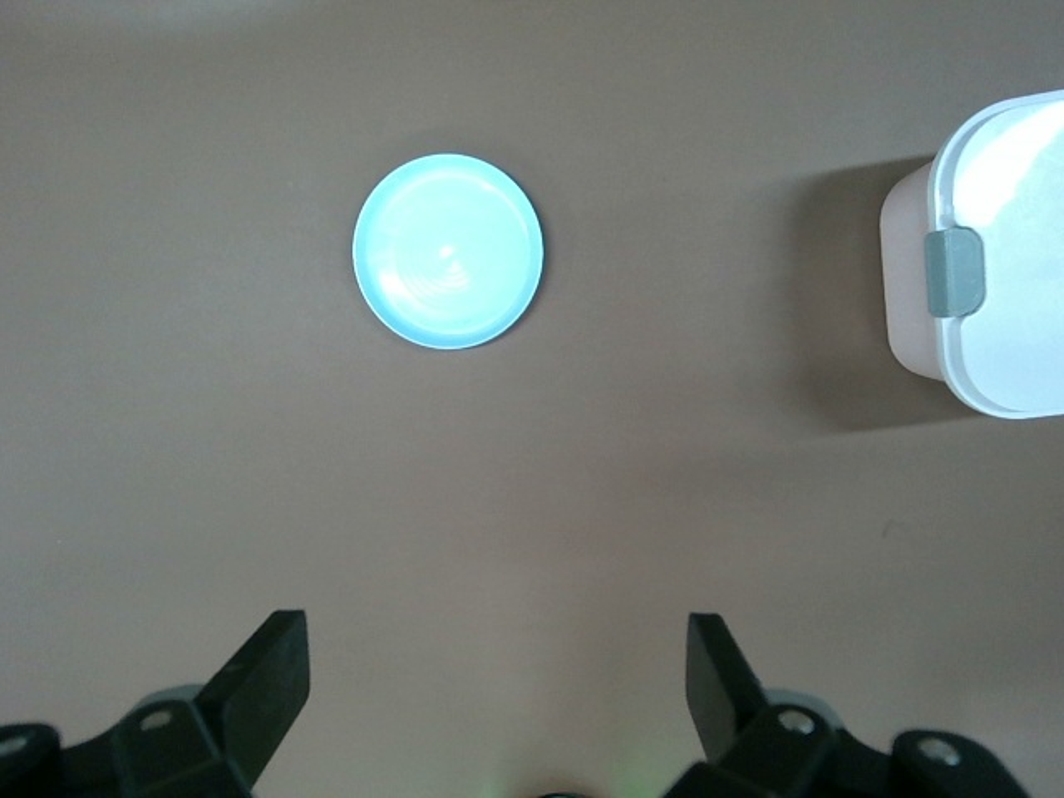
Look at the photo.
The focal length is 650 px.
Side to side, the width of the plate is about 18.6 centimetres.
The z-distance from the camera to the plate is 63.4 centimetres.
